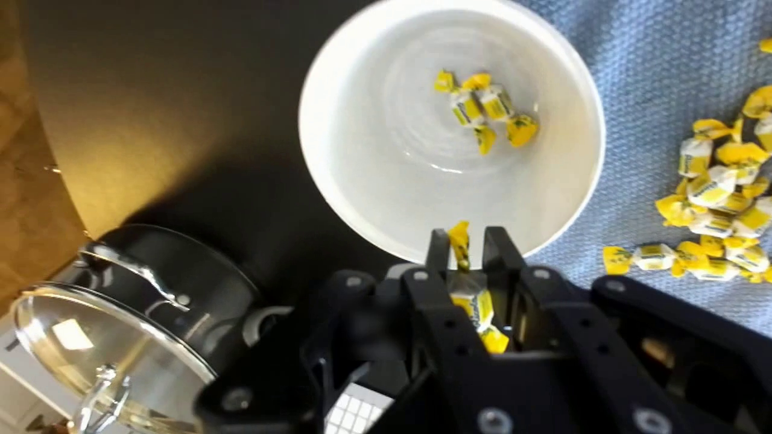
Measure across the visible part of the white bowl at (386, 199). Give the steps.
Actual size ≈ 15.5 cm
Opposite edges: (299, 133), (605, 133)
Apparent size = 605 - 299 = 306 px
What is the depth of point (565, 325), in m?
0.097
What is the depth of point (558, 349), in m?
0.099
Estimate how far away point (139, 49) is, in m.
0.348
